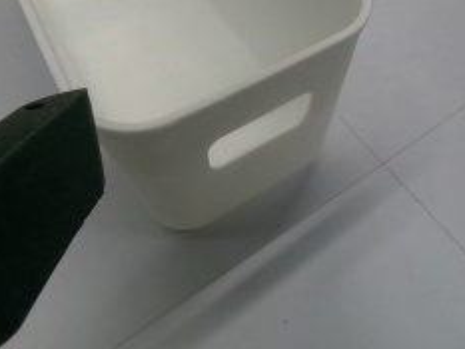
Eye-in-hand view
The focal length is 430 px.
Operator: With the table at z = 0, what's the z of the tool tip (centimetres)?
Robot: 10 cm
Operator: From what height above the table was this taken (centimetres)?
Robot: 19 cm
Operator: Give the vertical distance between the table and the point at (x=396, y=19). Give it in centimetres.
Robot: 0 cm
